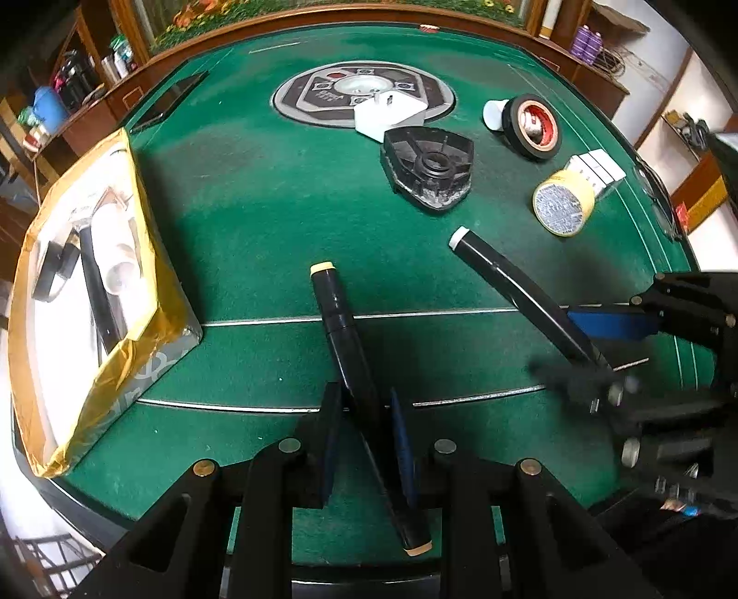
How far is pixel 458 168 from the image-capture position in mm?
150

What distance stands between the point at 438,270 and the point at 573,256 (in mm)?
108

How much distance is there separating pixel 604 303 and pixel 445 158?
14.7 centimetres

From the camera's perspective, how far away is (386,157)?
6.40 inches

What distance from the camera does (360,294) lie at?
0.15 m

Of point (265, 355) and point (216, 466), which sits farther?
point (265, 355)

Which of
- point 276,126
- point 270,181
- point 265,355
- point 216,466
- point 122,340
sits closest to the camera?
point 216,466

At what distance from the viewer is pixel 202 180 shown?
0.18 metres

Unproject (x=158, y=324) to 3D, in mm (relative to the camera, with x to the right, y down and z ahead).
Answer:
(-90, 3, 100)

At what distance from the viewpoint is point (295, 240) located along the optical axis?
0.516 ft

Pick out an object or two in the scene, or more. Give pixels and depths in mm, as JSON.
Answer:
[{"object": "tan-capped black marker", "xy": [341, 322], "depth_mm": 125}]

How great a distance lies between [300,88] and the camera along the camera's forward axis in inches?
8.99

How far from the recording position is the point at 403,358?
5.31 inches

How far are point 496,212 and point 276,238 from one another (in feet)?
0.47

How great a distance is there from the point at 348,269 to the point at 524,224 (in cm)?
12.4

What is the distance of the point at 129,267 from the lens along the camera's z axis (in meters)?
0.13

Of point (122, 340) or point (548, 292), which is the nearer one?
point (122, 340)

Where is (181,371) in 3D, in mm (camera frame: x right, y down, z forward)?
(-101, 29, 131)
